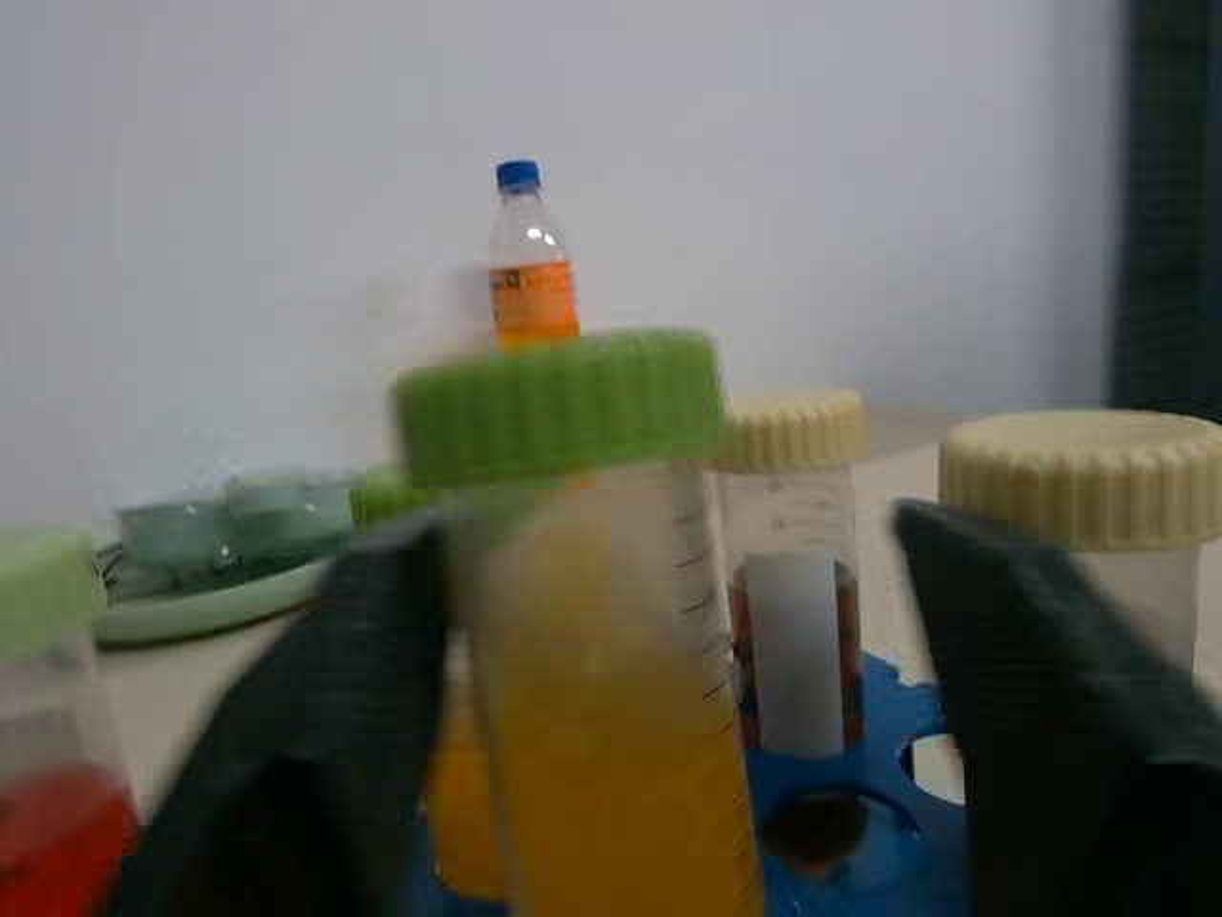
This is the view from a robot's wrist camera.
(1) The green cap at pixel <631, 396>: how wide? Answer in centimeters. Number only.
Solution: 1.3
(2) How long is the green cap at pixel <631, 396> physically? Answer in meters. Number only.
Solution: 0.036
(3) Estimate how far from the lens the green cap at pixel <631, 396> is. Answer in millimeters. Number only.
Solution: 78
